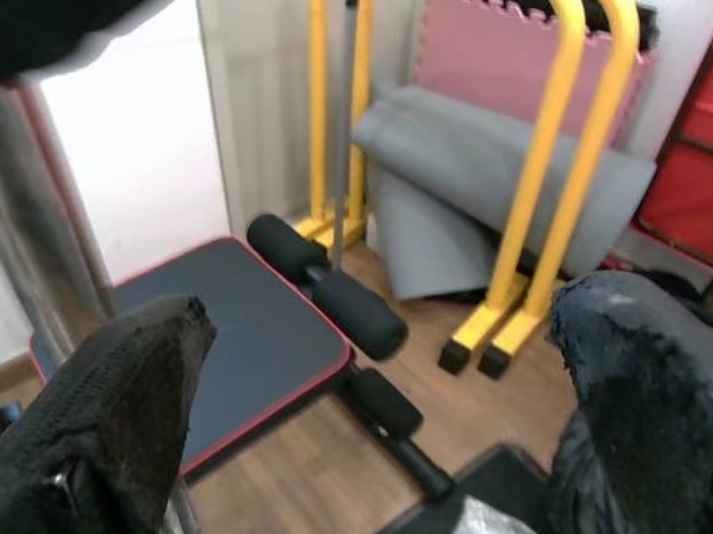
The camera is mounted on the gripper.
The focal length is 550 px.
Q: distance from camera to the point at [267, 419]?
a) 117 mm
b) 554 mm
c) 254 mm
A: b
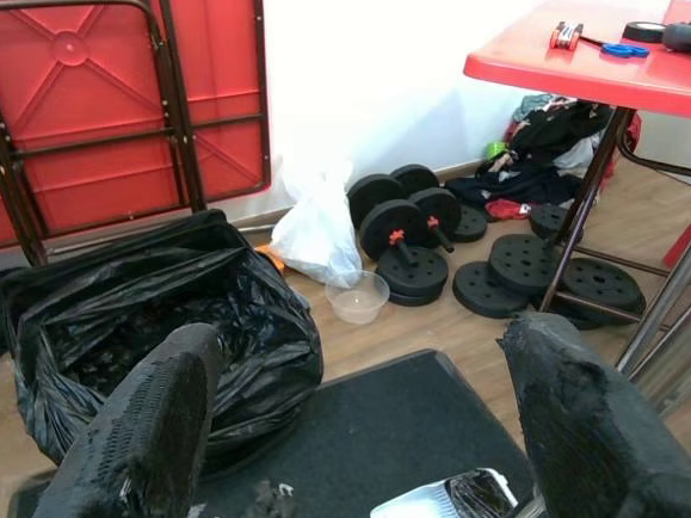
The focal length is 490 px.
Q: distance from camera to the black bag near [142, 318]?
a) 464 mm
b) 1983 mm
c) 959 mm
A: c
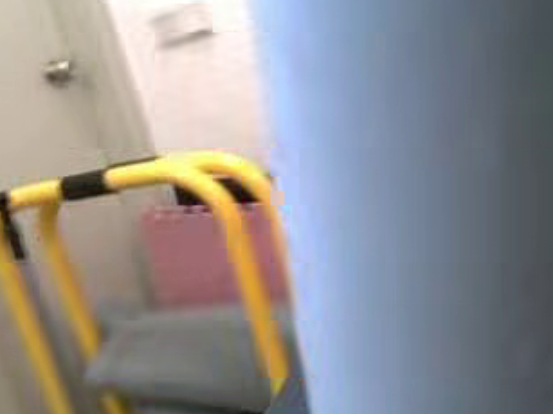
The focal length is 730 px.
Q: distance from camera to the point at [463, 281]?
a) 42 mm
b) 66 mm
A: b
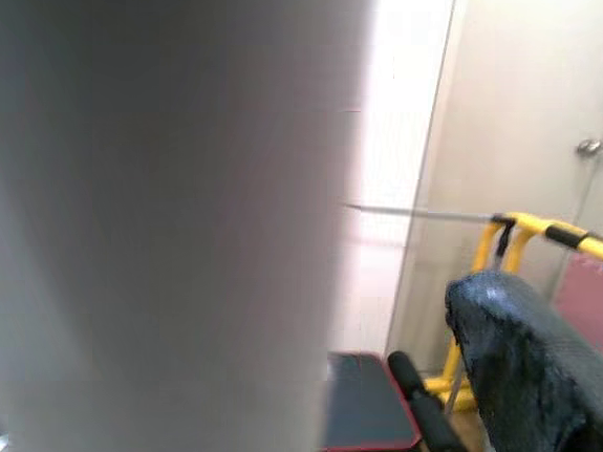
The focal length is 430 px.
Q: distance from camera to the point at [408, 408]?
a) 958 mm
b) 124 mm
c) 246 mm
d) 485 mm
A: a
